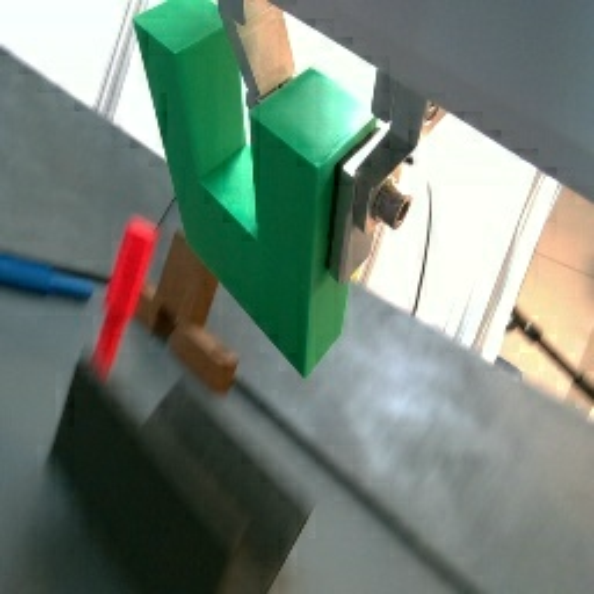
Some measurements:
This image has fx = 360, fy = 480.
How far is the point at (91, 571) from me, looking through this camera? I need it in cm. The distance from the camera to the point at (91, 571) is 15.9 centimeters.
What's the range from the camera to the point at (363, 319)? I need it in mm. Looking through the camera, the point at (363, 319) is about 468 millimeters away.
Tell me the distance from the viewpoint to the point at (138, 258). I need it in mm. In camera coordinates, the point at (138, 258) has a depth of 276 millimeters.
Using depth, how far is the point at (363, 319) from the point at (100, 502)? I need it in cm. The estimated distance from the point at (100, 502) to the point at (363, 319) is 35.2 centimeters.
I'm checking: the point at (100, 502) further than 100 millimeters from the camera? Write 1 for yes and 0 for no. 1
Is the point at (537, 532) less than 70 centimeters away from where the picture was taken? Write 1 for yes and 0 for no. 1
